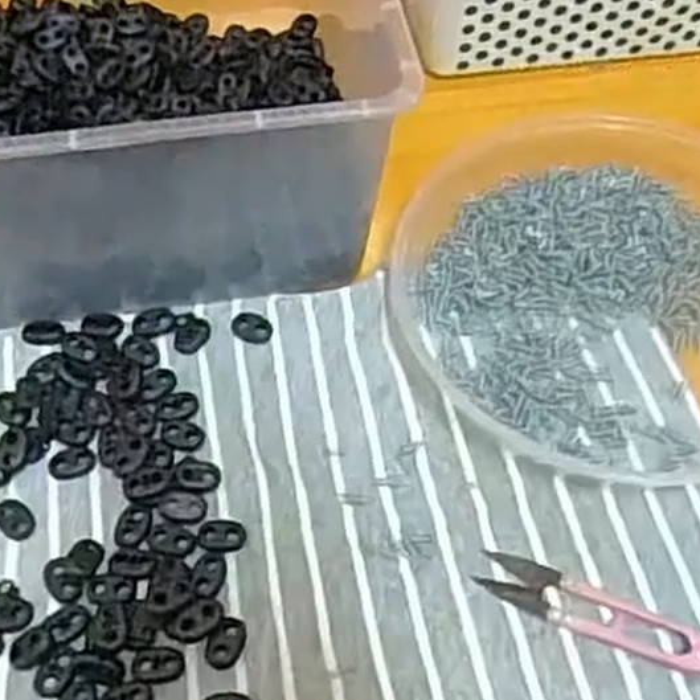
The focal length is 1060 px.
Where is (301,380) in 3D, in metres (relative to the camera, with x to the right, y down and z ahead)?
(-0.025, 0.015, 0.537)

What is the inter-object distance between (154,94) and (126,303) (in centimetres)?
14.5

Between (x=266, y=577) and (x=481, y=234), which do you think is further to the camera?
(x=481, y=234)

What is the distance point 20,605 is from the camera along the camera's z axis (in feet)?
1.538

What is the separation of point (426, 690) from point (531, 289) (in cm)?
21.6

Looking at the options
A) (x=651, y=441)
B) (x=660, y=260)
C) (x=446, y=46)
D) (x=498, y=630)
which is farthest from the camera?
(x=446, y=46)

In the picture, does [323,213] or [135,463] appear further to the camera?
[323,213]

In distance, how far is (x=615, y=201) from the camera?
1.930 feet

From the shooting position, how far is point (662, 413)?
0.524 m

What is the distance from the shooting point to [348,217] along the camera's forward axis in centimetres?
56.5

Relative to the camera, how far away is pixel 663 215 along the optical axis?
59.0 cm

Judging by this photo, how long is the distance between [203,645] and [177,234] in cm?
22.5

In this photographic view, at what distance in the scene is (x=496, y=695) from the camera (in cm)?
44.7

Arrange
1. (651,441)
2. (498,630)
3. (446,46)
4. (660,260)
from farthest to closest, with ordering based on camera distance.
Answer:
(446,46) → (660,260) → (651,441) → (498,630)

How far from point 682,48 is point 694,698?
0.415 m

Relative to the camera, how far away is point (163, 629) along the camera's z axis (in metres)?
0.458

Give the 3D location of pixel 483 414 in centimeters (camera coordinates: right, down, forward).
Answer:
(6.6, 3.2, 52.2)

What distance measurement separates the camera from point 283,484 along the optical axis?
50.2 cm

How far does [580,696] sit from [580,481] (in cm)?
10.1

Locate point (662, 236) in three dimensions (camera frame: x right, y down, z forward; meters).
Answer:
(0.172, -0.063, 0.581)

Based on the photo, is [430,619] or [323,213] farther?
[323,213]

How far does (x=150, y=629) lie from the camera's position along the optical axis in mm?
458

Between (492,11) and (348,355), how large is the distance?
0.239m
